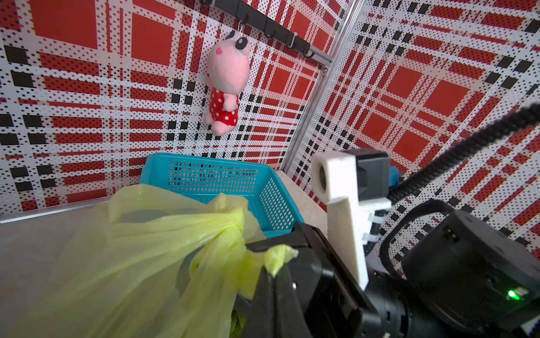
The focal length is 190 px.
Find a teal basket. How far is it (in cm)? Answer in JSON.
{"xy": [197, 177], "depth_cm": 54.3}
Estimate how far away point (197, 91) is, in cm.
47.8
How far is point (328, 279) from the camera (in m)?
0.128
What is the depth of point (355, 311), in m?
0.111
